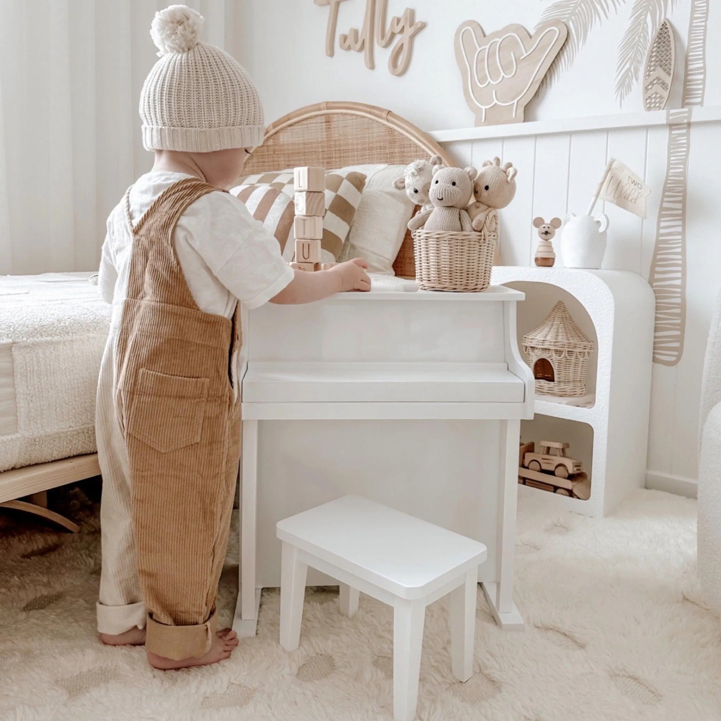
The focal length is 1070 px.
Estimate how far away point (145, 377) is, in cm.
158.7
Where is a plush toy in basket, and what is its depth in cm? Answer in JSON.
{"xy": [451, 237], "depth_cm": 174.1}
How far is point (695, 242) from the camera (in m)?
2.291
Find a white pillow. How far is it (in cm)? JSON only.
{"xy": [379, 219], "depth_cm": 240.7}
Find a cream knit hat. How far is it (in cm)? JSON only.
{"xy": [196, 92], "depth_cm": 158.4}
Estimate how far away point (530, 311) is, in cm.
259.2
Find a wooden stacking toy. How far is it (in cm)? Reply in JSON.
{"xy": [309, 218], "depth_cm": 177.8}
